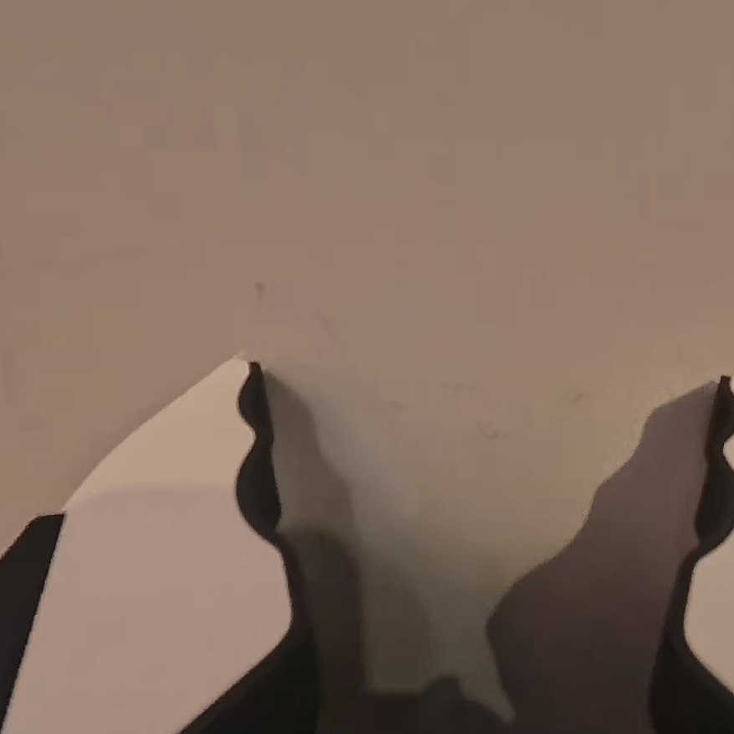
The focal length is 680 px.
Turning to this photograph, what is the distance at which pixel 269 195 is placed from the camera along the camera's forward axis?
15.9 centimetres

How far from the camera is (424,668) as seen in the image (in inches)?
5.12

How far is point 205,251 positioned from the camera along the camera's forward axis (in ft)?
0.519

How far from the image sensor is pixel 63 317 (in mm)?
160

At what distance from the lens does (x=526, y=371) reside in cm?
14.0

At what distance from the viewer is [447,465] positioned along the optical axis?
0.454 ft

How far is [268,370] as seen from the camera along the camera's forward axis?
0.492 feet

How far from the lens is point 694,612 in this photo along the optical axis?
0.067m

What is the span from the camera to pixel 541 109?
0.152 meters
